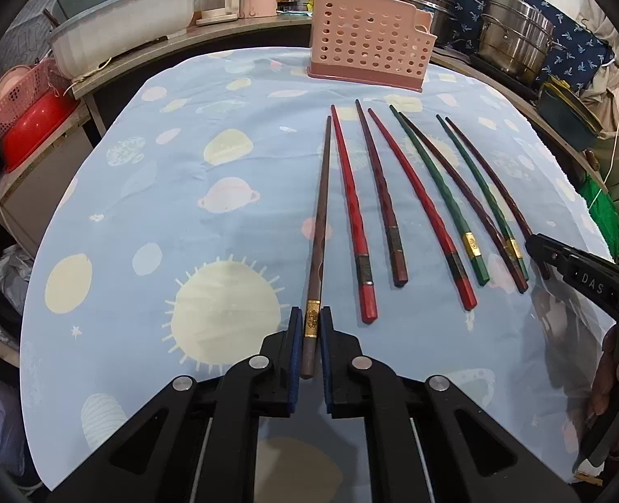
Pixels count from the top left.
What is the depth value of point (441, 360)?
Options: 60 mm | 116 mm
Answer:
116 mm
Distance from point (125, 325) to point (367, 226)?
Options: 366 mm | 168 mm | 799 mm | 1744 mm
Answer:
168 mm
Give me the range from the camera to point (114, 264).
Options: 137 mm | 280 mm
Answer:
137 mm
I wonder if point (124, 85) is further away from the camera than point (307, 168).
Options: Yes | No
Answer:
Yes
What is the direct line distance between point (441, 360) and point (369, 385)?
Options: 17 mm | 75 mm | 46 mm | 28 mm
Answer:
75 mm
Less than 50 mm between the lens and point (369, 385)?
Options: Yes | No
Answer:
No
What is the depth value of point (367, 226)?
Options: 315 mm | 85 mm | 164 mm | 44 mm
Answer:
164 mm
